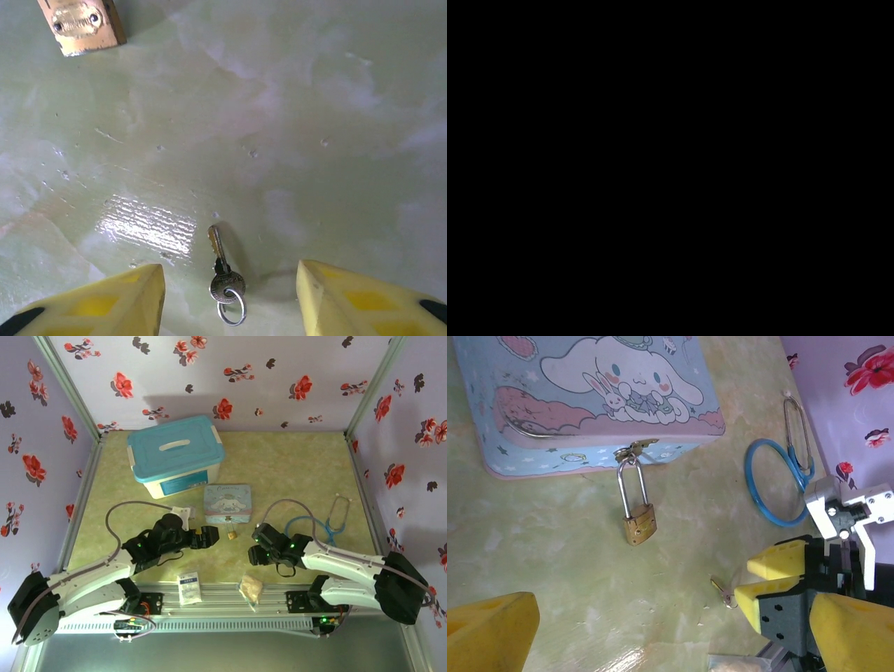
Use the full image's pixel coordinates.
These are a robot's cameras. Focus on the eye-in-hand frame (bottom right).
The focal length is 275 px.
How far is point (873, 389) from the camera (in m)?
0.575
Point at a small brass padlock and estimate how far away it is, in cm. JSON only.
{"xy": [639, 525], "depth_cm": 22.3}
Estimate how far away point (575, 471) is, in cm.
21.2
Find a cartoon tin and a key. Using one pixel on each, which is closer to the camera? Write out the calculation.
Cartoon tin: pixel (587, 393), depth: about 15.5 cm
Key: pixel (723, 591), depth: about 29.3 cm
Comparison: 15.5 < 29.3
Closer: cartoon tin
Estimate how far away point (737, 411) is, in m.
0.412
